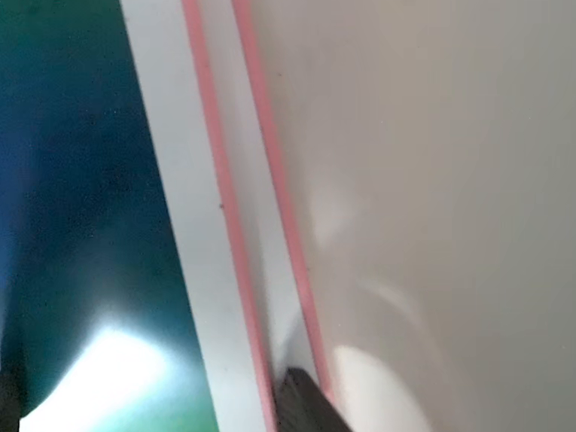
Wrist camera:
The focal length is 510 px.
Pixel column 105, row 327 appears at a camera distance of 9.2 cm.
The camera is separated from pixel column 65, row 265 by 8.6 cm.
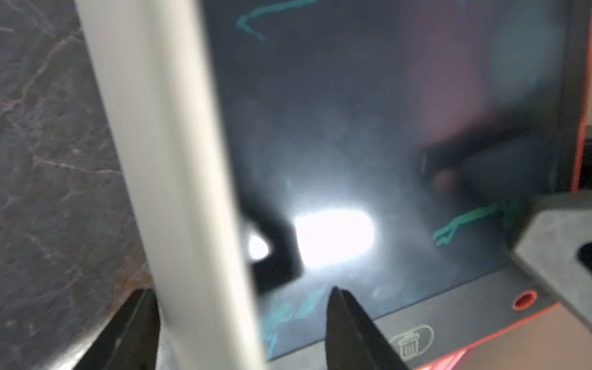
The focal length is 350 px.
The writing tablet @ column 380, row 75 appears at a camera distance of 9.6 cm.
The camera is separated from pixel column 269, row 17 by 7.8 cm.
